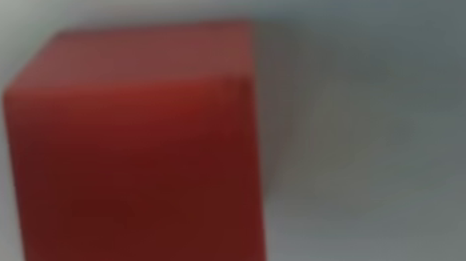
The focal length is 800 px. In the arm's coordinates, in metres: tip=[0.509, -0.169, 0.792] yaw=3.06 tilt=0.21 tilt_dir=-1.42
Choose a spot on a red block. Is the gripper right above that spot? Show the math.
Red block: pixel (132, 120)
Spot straight below the gripper: (227, 218)
Gap right in the picture: about -0.014 m
Gap up in the picture: about 0.016 m
Picture right, in the arm's axes = (cos(yaw), sin(yaw)) = (cos(3.06), sin(3.06)) = (-0.997, 0.082)
Picture up, in the arm's axes = (-sin(yaw), cos(yaw)) = (-0.082, -0.997)
Move = gap right * picture right + gap up * picture up = -0.014 * (-0.997, 0.082) + 0.016 * (-0.082, -0.997) = (0.013, -0.017) m
Goal = tip + move = (0.509, -0.169) + (0.013, -0.017) = (0.522, -0.186) m
Length of the move = sqrt(0.013^2 + (-0.017)^2) = 0.021 m
Lined up (within 0.02 m)? 0.021 >= 0.02, so no
